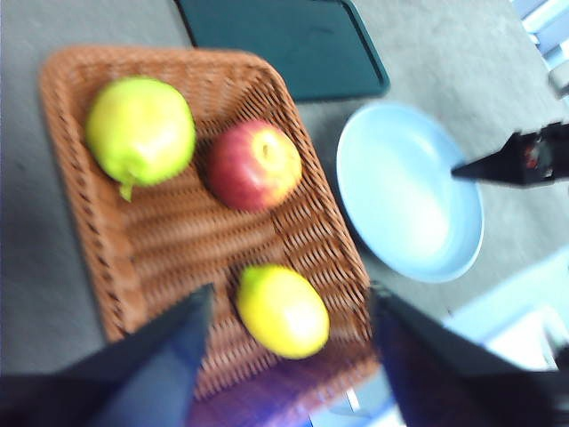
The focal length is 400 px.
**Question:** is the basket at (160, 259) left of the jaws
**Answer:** yes

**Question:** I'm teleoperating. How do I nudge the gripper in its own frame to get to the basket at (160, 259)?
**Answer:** left by 0.101 meters, down by 0.070 meters, forward by 0.165 meters

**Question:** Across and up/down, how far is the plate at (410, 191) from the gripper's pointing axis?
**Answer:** right by 0.148 meters, down by 0.078 meters

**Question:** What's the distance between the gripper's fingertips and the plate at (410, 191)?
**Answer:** 0.402 meters

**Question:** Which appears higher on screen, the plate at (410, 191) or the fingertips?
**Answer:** the plate at (410, 191)

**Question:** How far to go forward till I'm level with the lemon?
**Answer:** 0.128 meters

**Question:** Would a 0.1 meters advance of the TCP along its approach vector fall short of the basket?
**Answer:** yes

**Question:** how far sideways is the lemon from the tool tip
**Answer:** left by 0.006 meters

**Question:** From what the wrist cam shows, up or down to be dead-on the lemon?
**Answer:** down

